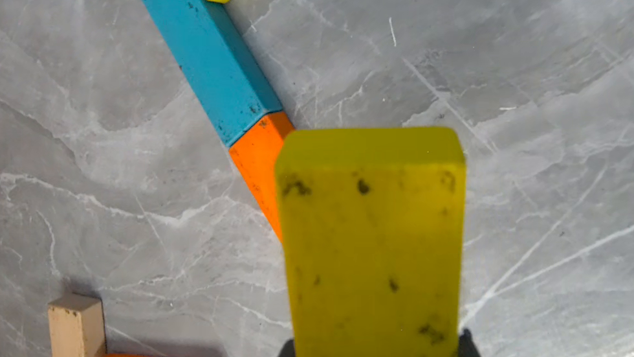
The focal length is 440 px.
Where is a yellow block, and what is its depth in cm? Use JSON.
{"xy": [372, 186], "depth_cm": 6.6}
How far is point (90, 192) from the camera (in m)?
0.265
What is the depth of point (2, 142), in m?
0.291
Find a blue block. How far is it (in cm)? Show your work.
Location: (217, 63)
Opposite edges: (176, 60), (233, 26)
Apparent size = √((233 - 176)² + (60 - 26)²) = 66 px
Physical size ≈ 3.3 cm
Depth = focal length · physical size / apparent size = 440 · 3.3 / 66 = 22.0 cm
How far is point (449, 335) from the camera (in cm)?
7.7
